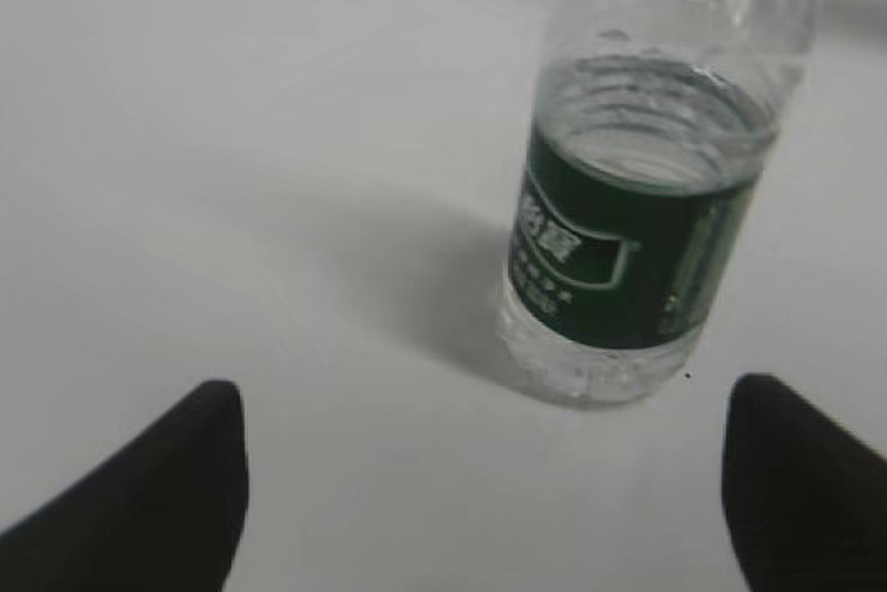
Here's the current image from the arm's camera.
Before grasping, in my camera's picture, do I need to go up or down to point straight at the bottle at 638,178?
up
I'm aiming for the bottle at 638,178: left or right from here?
right
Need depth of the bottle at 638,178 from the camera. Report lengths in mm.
173 mm
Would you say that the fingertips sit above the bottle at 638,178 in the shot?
no
